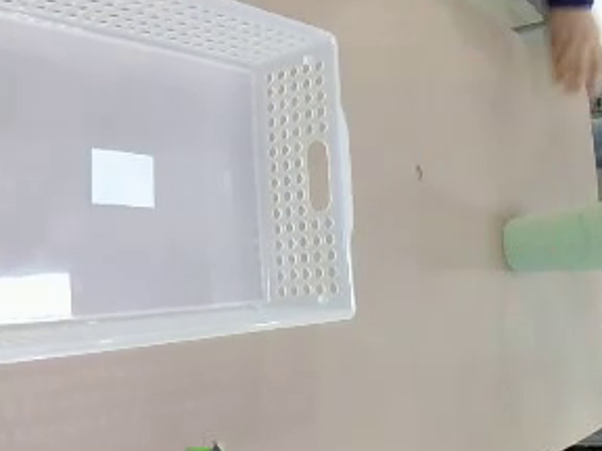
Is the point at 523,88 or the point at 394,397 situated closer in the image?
the point at 394,397

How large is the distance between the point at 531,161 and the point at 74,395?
0.708 metres

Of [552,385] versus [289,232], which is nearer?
[289,232]

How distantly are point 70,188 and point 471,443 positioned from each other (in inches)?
20.53

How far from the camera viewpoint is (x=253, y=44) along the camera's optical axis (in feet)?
1.789

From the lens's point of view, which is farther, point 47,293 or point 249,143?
point 249,143

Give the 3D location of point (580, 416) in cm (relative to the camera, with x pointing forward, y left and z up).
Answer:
(101.4, -39.5, -27.8)

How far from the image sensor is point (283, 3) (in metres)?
0.618

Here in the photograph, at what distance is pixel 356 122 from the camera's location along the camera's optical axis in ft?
2.240

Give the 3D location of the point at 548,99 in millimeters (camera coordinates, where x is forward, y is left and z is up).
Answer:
(1033, -351, 182)

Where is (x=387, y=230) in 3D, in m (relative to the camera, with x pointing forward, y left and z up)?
(0.699, -0.080, -0.005)

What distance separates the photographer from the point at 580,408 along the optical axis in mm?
1017

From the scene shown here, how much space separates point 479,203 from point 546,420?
1.030 feet

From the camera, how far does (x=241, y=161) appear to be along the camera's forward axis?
57.2cm

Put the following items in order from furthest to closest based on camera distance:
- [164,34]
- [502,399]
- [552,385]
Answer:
[552,385], [502,399], [164,34]

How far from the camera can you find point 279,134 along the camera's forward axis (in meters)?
0.580

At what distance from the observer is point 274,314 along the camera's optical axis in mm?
513

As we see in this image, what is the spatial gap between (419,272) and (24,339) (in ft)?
1.452

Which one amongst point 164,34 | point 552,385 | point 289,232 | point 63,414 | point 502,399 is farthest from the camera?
point 552,385

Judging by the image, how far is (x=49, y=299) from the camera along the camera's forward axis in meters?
0.438

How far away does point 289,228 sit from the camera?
1.880 feet

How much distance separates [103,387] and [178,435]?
0.068 meters

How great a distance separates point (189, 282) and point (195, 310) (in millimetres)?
19
